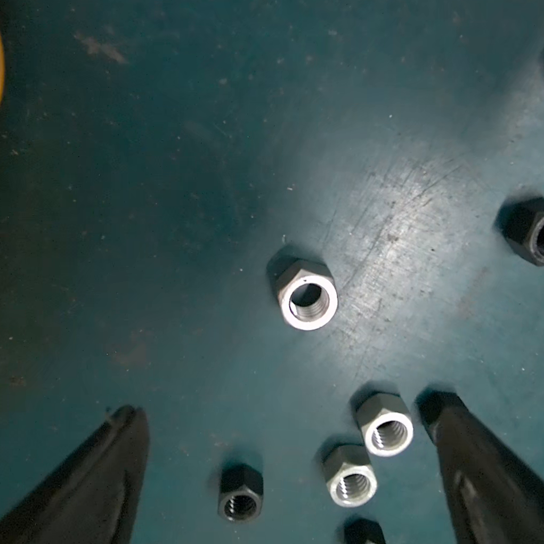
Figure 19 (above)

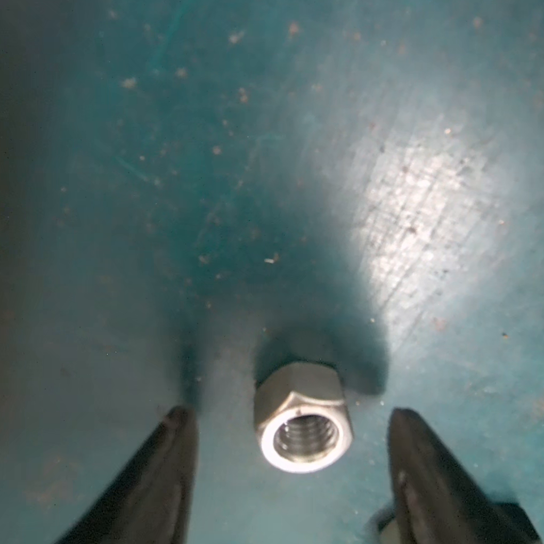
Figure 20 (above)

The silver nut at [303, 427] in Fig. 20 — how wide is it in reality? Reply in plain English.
Somewhere near 2.3 centimeters.

